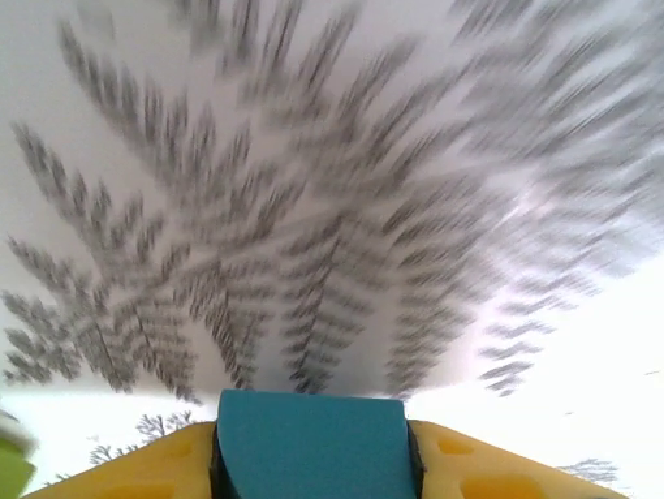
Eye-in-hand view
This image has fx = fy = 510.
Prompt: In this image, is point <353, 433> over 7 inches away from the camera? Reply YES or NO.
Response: NO.

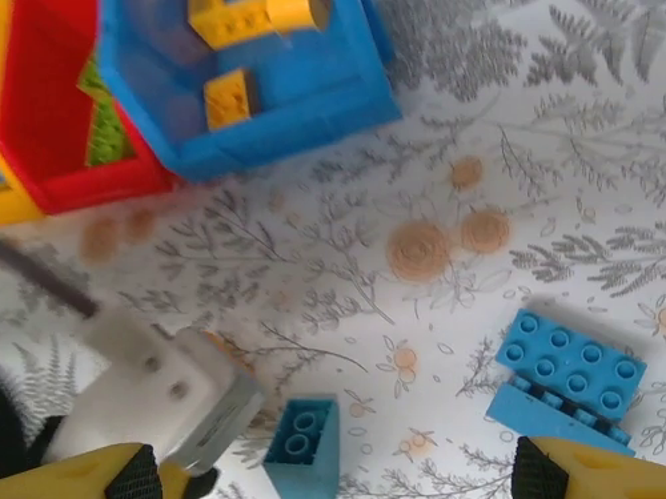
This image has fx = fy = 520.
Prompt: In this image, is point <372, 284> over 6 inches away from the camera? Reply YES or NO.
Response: YES.

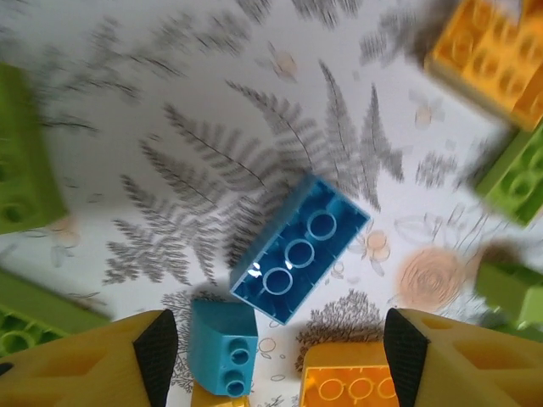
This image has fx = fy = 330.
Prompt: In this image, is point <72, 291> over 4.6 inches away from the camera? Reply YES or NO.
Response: YES.

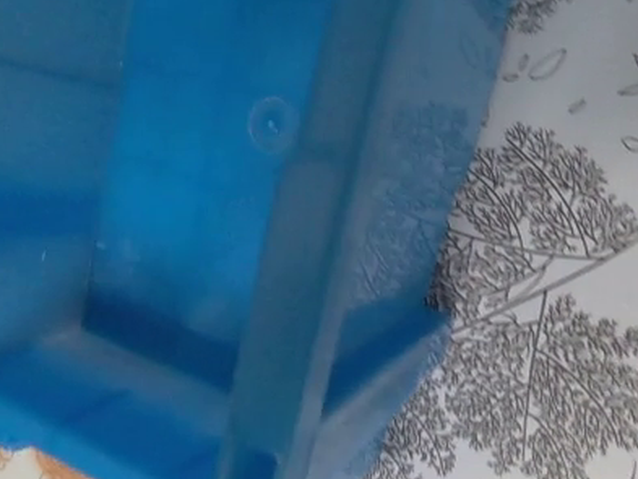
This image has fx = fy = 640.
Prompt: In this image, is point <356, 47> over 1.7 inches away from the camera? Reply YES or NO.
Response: YES.

